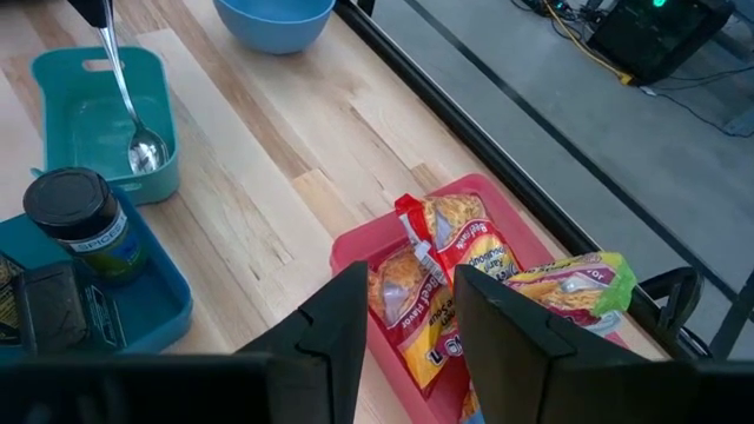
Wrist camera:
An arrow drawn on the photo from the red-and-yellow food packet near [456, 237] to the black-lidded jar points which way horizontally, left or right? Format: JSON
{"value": "left"}
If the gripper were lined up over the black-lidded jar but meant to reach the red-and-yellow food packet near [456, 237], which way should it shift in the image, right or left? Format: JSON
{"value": "right"}
